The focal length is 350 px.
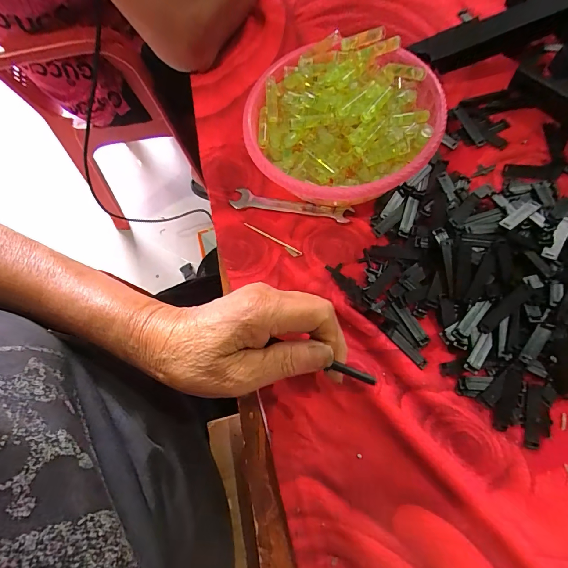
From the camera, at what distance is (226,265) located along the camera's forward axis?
0.316 m

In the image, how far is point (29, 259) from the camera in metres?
0.247

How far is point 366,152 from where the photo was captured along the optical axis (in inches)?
12.28

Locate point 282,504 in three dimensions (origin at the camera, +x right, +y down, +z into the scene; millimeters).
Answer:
(-2, 164, 255)

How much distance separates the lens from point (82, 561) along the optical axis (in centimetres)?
15.3

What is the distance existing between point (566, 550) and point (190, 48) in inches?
21.10

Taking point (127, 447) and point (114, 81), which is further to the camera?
point (114, 81)

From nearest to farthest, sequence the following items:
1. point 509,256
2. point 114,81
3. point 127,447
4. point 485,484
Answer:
point 127,447 → point 485,484 → point 509,256 → point 114,81

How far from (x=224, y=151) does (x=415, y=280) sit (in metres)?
0.228

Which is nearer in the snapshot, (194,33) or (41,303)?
(41,303)

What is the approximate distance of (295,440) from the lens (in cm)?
26.7

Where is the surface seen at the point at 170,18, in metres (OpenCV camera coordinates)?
(-0.116, -0.271, 0.357)

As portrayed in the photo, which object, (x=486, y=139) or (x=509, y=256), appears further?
(x=486, y=139)

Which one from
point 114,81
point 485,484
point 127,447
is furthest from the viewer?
point 114,81

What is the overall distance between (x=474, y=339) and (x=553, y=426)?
0.263ft

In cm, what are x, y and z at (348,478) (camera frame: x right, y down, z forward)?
(4.8, 14.4, 25.5)

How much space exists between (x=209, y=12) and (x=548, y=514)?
1.735 ft

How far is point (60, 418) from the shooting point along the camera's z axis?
0.606ft

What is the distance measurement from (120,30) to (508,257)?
0.574 metres

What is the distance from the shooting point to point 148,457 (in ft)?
0.716

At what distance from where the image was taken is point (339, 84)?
30.9cm

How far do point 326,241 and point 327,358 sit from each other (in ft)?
0.447

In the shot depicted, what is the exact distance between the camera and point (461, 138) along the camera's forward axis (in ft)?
1.124
